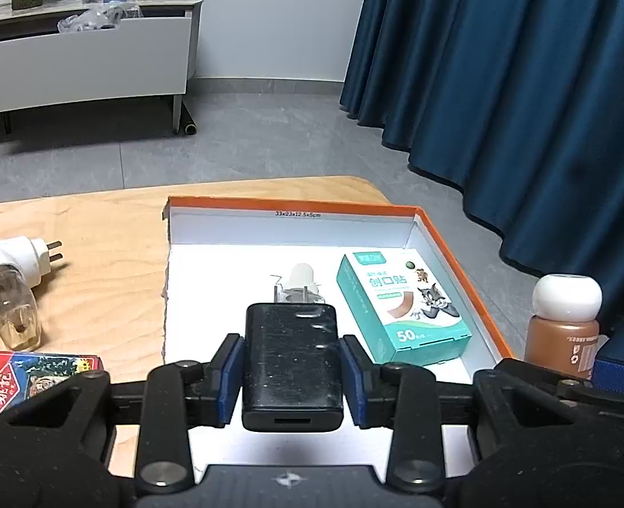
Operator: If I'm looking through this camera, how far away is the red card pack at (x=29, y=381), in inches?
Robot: It's 8.4 in away.
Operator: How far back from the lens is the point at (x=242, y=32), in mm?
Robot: It's roughly 1553 mm from the lens.
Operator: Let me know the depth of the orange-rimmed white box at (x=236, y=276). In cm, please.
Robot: Its depth is about 34.7 cm.
